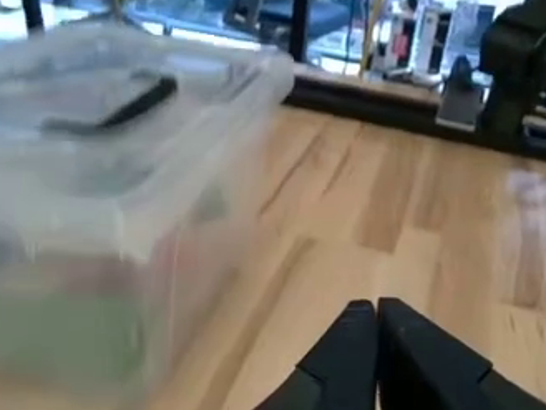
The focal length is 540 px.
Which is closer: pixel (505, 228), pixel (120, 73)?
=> pixel (120, 73)
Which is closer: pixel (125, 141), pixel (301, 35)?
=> pixel (125, 141)
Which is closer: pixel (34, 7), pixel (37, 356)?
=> pixel (37, 356)
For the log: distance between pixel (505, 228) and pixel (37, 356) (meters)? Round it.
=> 0.43
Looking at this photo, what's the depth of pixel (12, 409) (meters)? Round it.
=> 0.33
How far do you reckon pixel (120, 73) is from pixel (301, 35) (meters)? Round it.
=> 2.16
